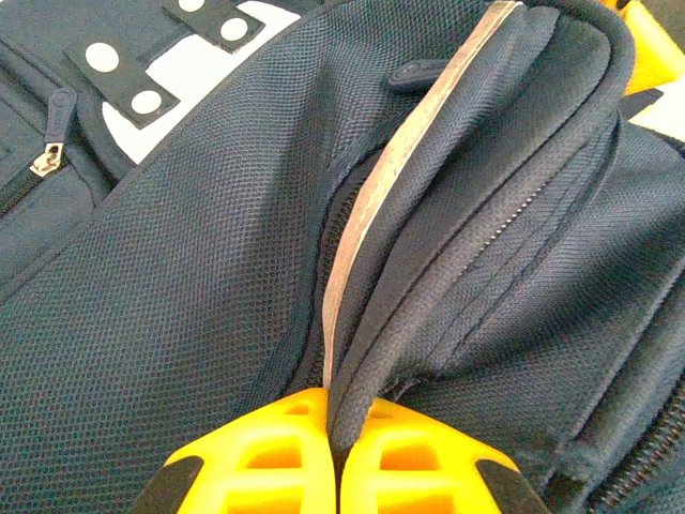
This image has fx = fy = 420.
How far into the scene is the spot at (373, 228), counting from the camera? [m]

0.095 m

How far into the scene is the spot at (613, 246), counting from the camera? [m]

0.114 m

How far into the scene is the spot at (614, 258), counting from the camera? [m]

0.114 m

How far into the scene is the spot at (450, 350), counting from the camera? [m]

0.106 m

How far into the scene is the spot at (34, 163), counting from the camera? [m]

0.190 m

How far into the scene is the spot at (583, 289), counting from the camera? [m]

0.113 m

